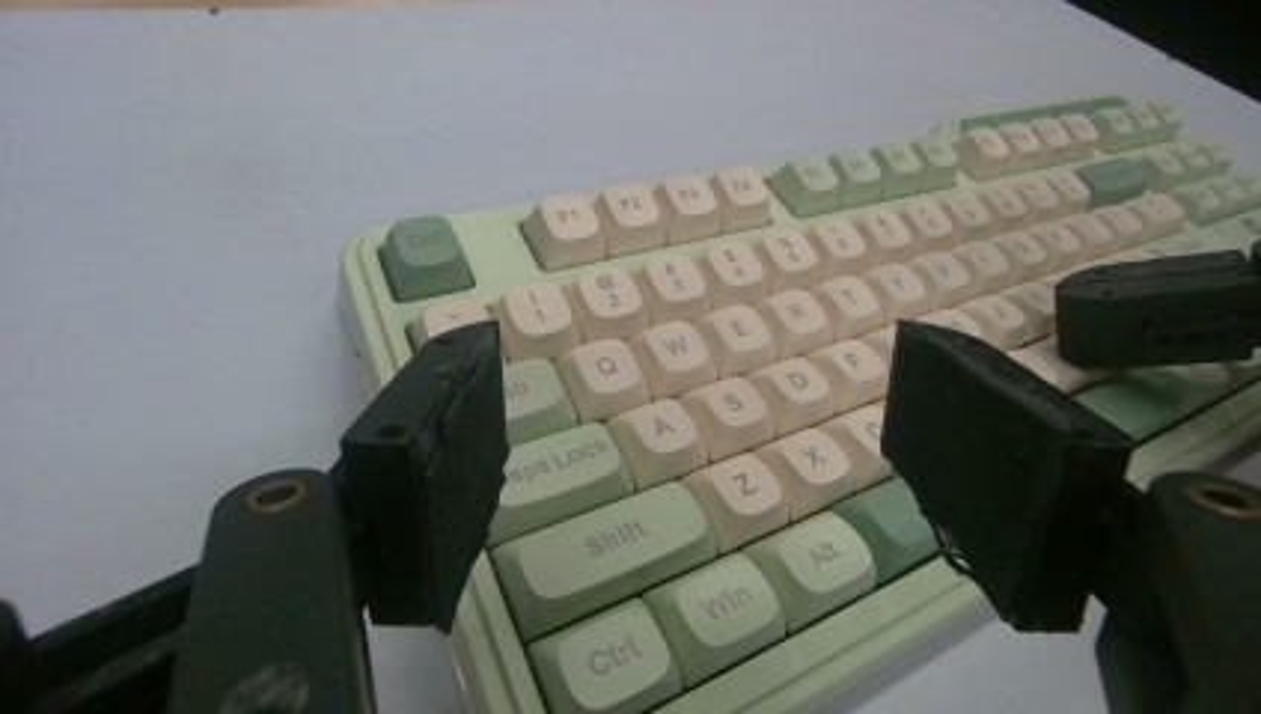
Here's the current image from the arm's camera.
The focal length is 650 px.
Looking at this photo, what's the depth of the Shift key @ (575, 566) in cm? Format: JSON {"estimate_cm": 11.6}
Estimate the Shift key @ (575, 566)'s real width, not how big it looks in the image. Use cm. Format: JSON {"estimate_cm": 1.6}
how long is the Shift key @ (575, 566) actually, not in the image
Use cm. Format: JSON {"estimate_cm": 4.0}
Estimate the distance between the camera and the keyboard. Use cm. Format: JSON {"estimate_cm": 12.1}
